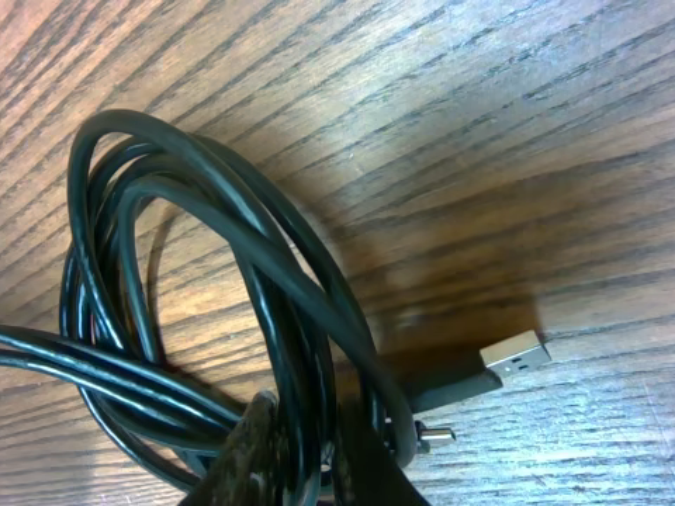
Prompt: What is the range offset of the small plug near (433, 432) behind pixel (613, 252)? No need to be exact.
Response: 2cm

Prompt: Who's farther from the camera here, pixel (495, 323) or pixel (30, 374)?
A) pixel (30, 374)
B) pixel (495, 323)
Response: A

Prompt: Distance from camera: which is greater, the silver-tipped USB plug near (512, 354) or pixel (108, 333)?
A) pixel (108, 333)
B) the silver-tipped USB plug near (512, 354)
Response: A

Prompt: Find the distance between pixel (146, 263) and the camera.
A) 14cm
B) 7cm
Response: A

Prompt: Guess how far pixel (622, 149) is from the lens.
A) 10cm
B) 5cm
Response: A

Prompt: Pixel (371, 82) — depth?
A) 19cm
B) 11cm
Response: B

